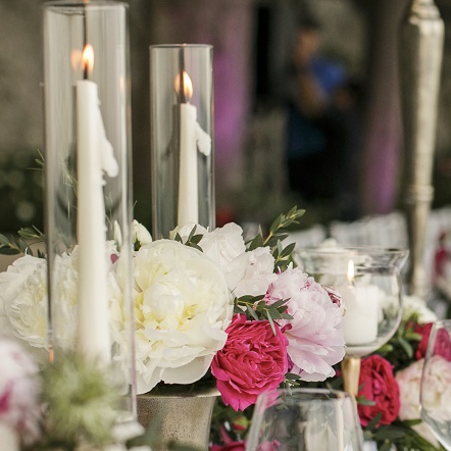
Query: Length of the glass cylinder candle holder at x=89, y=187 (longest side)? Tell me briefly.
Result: Probably 0.33 m.
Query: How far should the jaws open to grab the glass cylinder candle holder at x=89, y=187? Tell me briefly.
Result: About 0.07 m across.
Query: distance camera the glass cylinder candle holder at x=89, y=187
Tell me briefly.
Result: Roughly 1.52 m.
